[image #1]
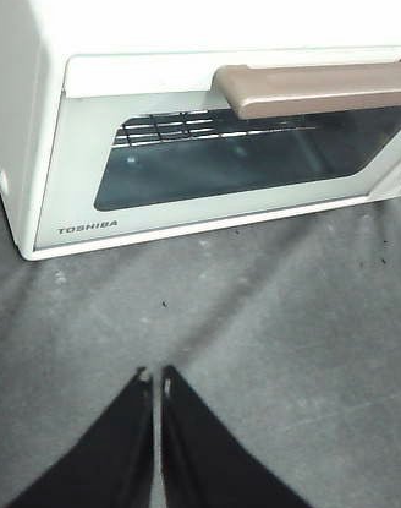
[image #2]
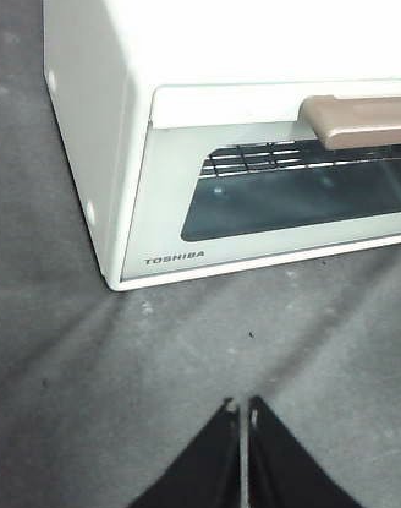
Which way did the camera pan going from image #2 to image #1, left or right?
right
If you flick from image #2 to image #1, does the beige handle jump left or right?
left
